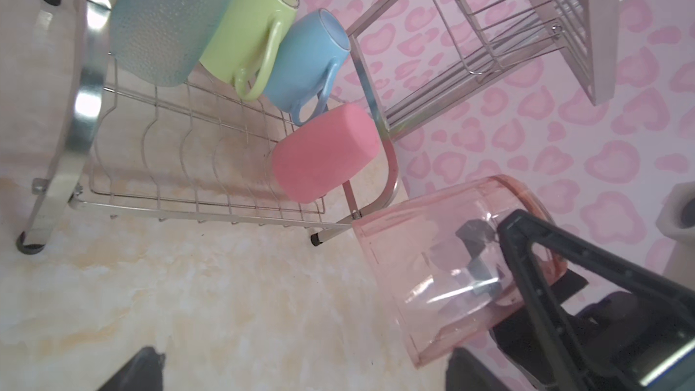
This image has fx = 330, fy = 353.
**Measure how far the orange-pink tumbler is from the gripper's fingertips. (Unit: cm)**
The separation between the fingertips and the orange-pink tumbler measures 10.3 centimetres.

